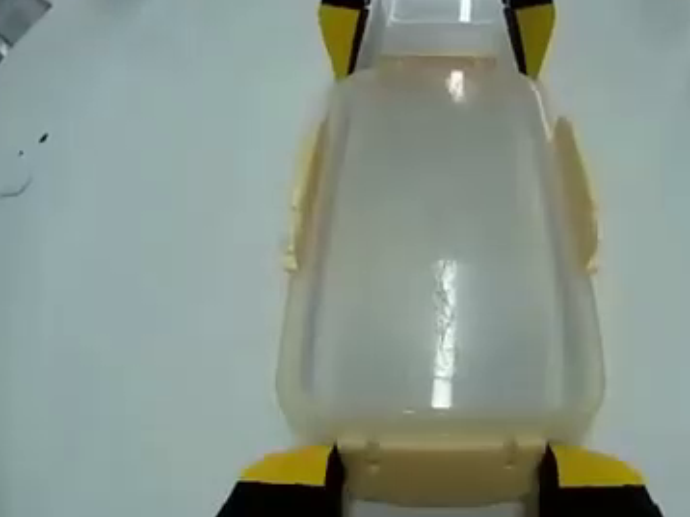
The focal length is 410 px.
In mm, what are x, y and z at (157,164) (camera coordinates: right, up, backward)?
(-113, 53, -217)

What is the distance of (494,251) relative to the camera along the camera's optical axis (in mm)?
136

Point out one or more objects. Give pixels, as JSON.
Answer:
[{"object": "clear plastic food container", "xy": [442, 274]}]

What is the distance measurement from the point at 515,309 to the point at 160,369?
0.142m

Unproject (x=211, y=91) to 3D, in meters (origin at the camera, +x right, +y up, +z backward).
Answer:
(-0.092, 0.105, -0.241)

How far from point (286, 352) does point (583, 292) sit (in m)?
0.107

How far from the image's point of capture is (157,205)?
201mm

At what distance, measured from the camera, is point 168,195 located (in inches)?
7.96

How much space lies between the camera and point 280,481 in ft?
0.288

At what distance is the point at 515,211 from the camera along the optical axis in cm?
14.1

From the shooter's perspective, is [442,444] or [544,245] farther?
[544,245]

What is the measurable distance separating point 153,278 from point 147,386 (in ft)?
0.165

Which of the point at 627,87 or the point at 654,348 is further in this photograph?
the point at 627,87

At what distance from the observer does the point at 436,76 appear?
18.1 cm

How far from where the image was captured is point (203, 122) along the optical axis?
0.226 m

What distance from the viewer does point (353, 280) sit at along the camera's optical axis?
0.466ft

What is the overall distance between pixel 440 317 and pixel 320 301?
4.1cm

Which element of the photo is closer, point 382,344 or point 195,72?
point 382,344
